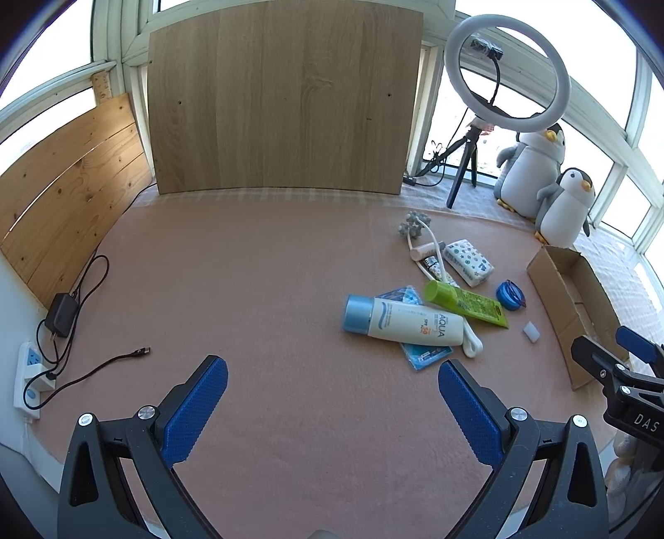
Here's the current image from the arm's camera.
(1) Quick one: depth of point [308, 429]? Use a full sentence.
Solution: From the lens, point [308, 429] is about 220 millimeters away.
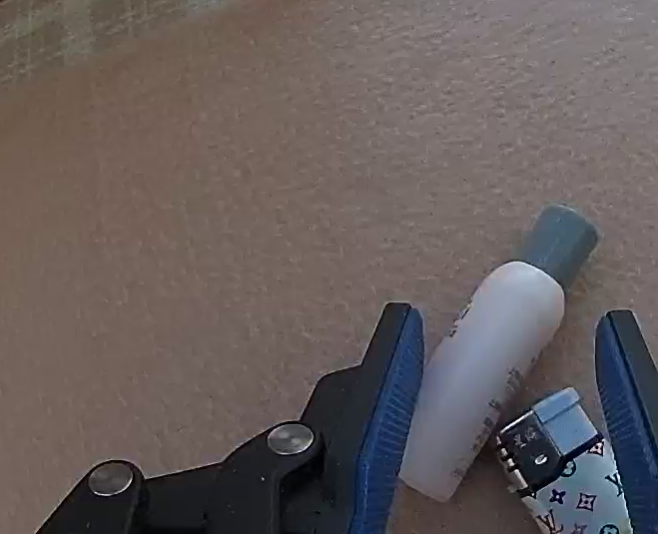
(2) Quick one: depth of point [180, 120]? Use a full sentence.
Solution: From the lens, point [180, 120] is about 176 millimeters away.
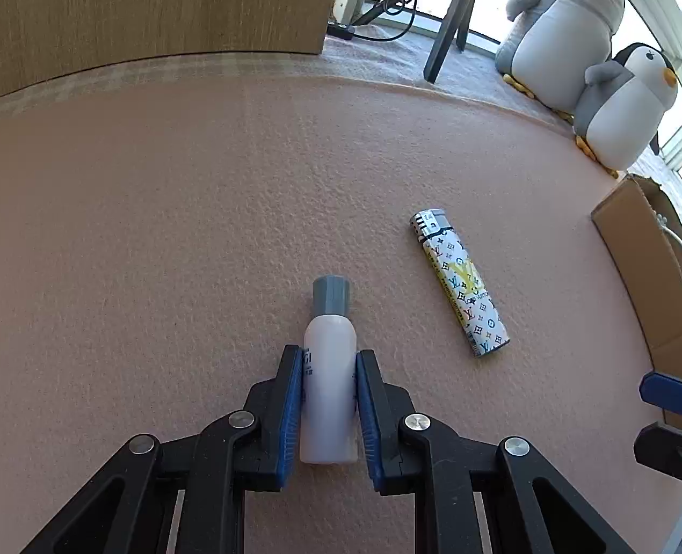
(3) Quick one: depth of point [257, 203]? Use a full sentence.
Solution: From the lens, point [257, 203] is about 159 millimeters away.
